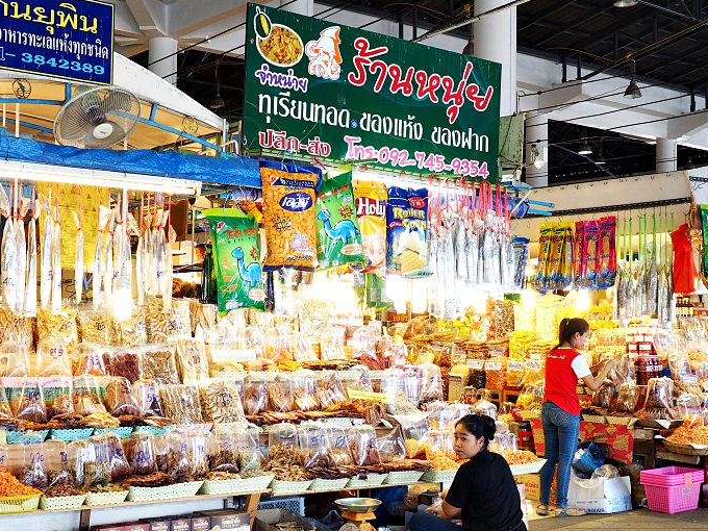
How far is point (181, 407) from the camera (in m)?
6.324
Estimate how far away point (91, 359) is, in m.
6.547
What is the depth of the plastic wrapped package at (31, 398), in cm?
584.4
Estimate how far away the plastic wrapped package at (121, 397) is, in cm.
610.9
